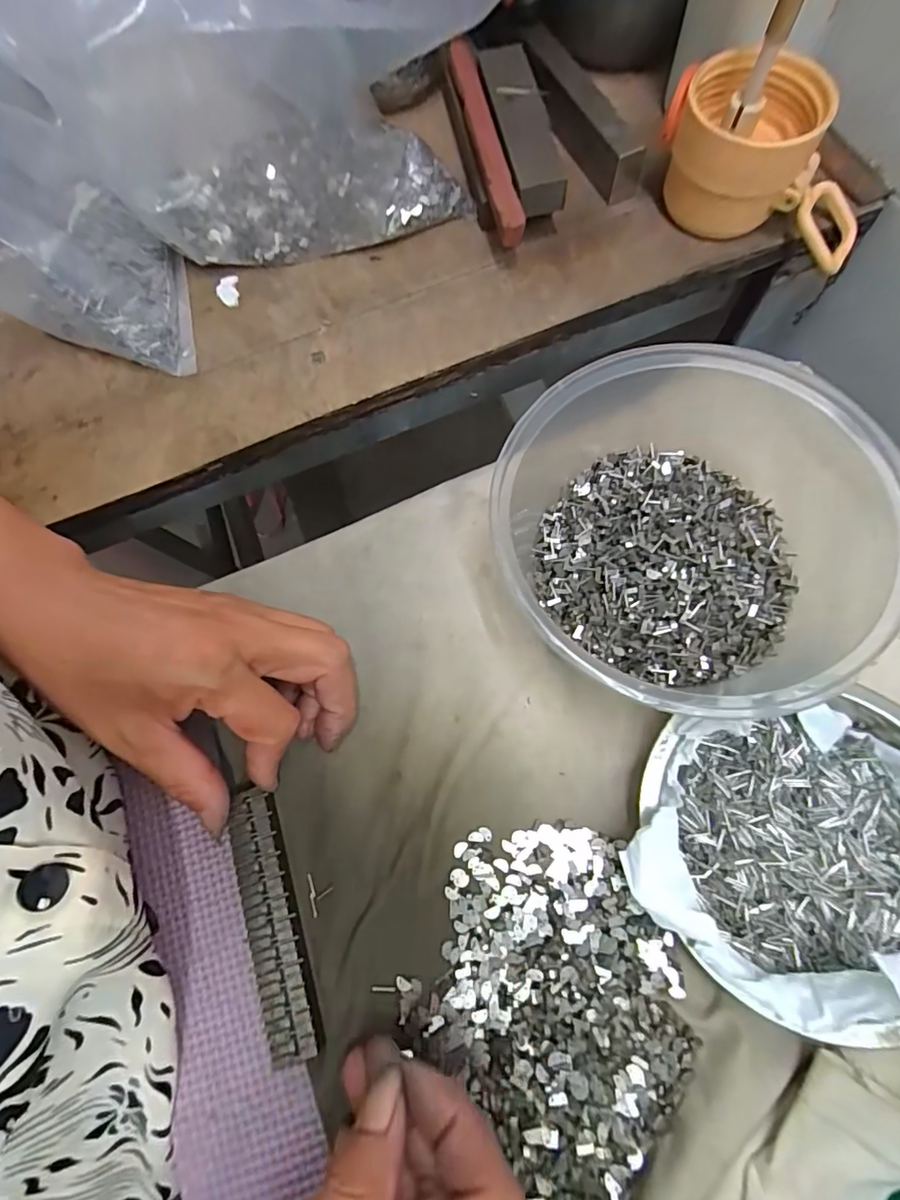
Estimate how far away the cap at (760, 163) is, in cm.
25.1
